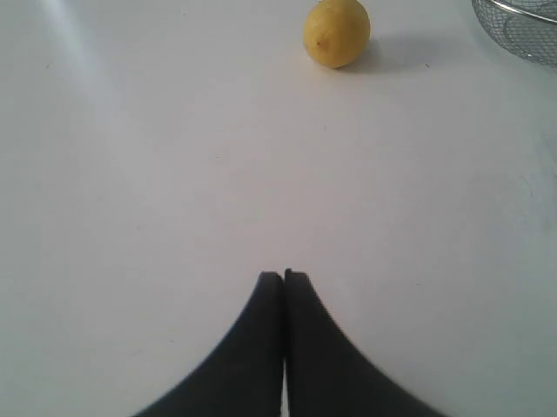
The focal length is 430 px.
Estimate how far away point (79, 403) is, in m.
0.21
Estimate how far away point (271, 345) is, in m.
0.08
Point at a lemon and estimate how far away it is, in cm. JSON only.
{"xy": [337, 32], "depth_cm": 34.9}
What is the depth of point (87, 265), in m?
0.27
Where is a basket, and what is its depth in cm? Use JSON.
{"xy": [520, 25], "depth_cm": 35.1}
